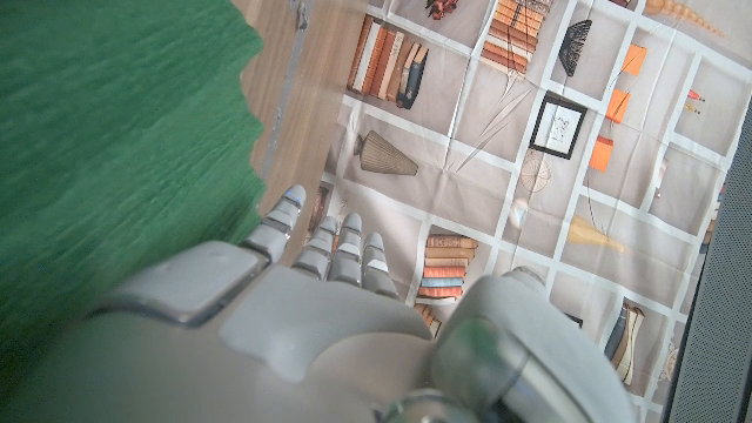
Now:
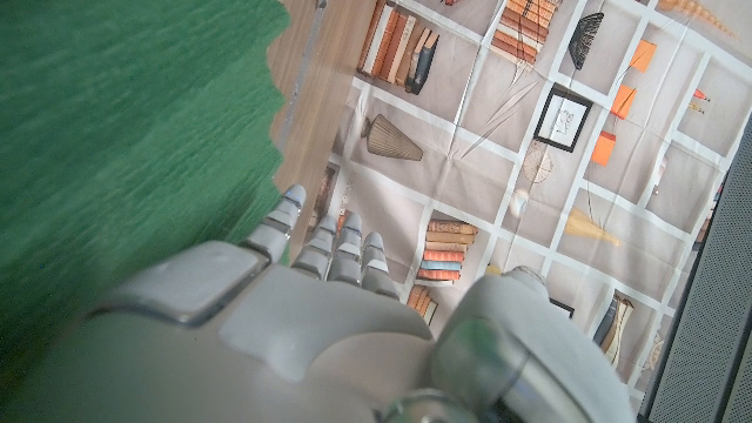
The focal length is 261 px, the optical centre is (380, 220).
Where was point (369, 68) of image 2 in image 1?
[359, 85]
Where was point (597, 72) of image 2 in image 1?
[589, 78]
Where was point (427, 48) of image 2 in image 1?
[416, 63]
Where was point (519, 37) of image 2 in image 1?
[509, 47]
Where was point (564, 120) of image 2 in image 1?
[559, 127]
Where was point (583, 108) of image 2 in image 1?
[577, 114]
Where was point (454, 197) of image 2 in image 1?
[451, 211]
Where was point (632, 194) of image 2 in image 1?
[634, 198]
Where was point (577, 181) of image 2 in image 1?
[577, 188]
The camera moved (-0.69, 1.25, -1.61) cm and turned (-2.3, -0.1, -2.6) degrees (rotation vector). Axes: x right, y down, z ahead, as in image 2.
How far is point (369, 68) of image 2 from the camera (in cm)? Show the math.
Match in image 1: (359, 85)
Lens distortion: small, but non-square pixels can throw off triangulation
Estimated depth ≈ 52.2 cm
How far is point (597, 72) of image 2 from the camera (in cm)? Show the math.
Match in image 1: (589, 78)
Lens distortion: small, but non-square pixels can throw off triangulation
Estimated depth ≈ 54.9 cm
